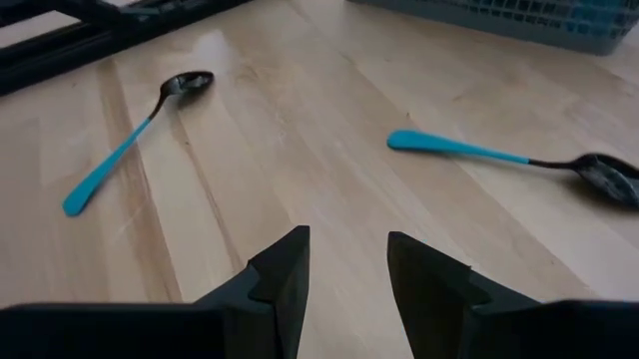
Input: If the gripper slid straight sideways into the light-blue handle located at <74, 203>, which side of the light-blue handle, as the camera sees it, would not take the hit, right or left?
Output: left
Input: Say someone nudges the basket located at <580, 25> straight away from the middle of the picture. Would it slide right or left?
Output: right
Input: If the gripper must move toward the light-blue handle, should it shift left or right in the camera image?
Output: left
